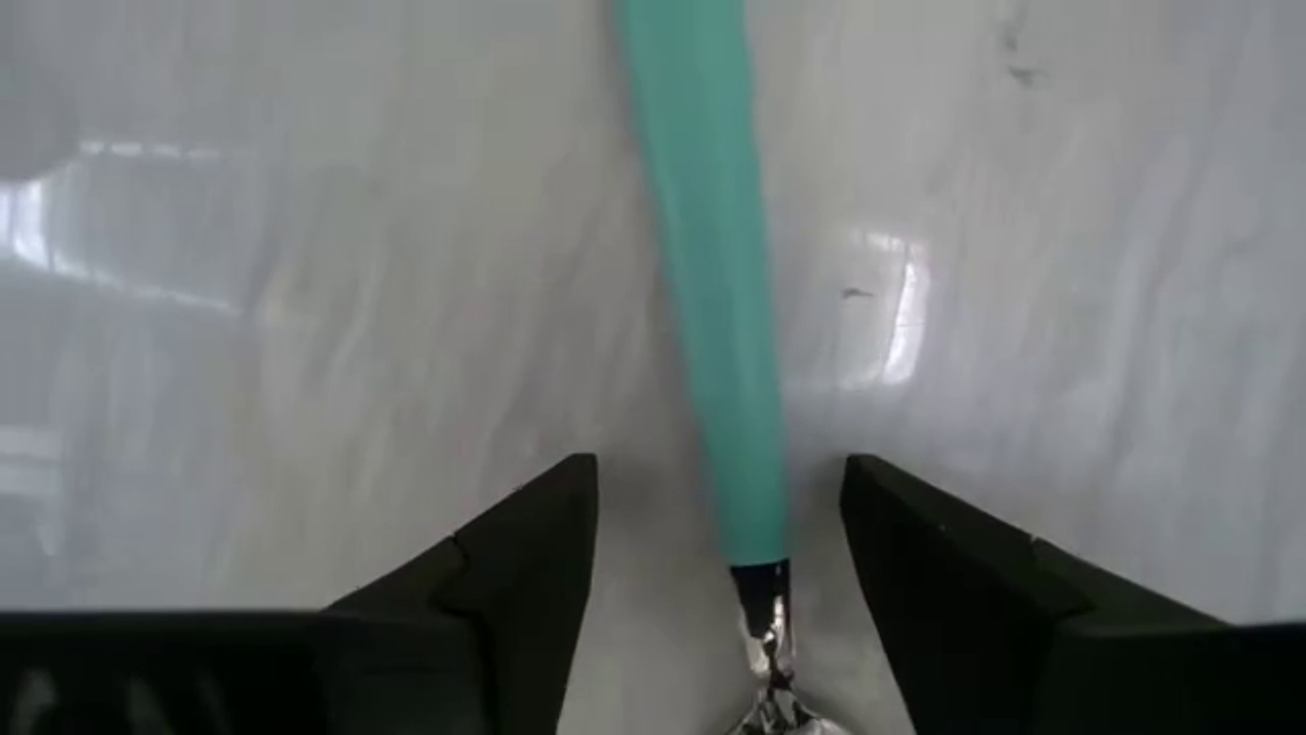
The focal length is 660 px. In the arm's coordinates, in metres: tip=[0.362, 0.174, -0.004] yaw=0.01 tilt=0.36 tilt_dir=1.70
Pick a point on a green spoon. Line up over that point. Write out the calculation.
Green spoon: pixel (715, 307)
Where the gripper would land: (722, 485)
Offset right in the image ≈ -0.002 m
Offset up in the image ≈ 0.028 m
Image right, in the arm's axes = (cos(yaw), sin(yaw)) = (cos(0.01), sin(0.01)) = (1.000, 0.010)
Image up, in the arm's axes = (-sin(yaw), cos(yaw)) = (-0.010, 1.000)
Move = offset right · image right + offset up · image up = -0.002 · (1.000, 0.010) + 0.028 · (-0.010, 1.000) = (-0.002, 0.028) m
New position = tip + move = (0.362, 0.174) + (-0.002, 0.028) = (0.360, 0.202) m
Distance to move = √((-0.002)² + 0.028²) = 0.028 m
Lined up before the move (within 0.02 m)? 0.028 ≥ 0.02, so no
